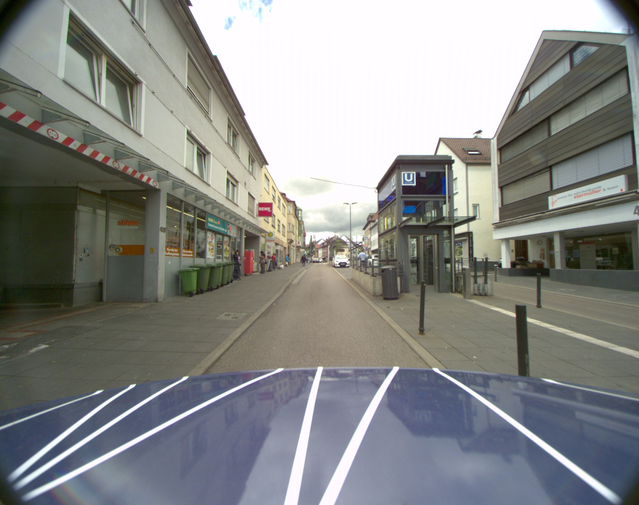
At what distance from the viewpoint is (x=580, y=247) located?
13.2m

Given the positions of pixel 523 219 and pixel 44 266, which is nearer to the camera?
pixel 44 266

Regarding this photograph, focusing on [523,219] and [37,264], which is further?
[523,219]

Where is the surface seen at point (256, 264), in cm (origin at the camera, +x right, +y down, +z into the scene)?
(-495, 74, 1713)

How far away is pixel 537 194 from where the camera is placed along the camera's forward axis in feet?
43.1

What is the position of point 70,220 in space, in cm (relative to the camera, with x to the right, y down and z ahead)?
(-670, -91, 600)

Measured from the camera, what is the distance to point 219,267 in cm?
947

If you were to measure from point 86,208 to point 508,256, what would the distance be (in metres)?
21.5

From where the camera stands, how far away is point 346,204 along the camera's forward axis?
29245mm

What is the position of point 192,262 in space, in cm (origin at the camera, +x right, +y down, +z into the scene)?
(-493, 27, 860)

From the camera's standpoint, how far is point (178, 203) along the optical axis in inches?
303

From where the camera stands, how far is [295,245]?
45.7 meters

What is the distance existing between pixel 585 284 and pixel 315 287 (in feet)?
41.9

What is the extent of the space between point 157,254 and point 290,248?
30218 mm

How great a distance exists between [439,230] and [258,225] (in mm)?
13231

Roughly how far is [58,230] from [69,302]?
1.93m

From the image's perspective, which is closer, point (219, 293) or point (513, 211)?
point (219, 293)

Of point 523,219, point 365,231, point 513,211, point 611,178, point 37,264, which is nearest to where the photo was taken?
point 37,264

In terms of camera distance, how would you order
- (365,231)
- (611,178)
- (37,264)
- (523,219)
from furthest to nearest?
1. (365,231)
2. (523,219)
3. (611,178)
4. (37,264)

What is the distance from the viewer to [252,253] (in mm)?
14592

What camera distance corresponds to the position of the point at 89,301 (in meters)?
6.43

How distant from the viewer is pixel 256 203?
1685 cm

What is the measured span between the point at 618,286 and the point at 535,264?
21.6 feet
